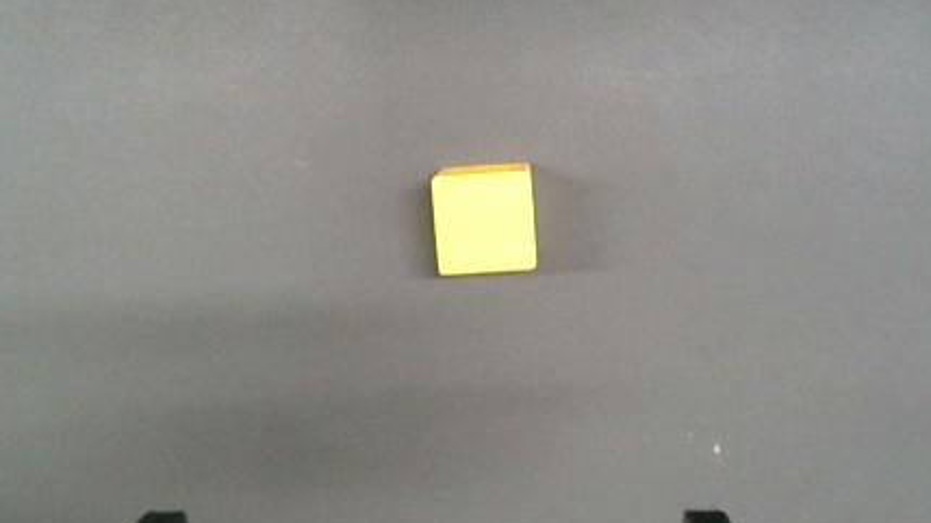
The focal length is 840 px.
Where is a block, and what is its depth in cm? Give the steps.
Pixel: (482, 218)
Endpoints: (485, 163), (485, 274)
Size in the image = 274 - 163 = 111 px
Physical size ≈ 5.5 cm
Depth = focal length × physical size / size in the image = 840 × 5.5 / 111 = 41.6 cm
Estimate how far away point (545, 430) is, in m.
0.480
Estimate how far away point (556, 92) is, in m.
0.451
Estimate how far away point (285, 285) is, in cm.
47.3
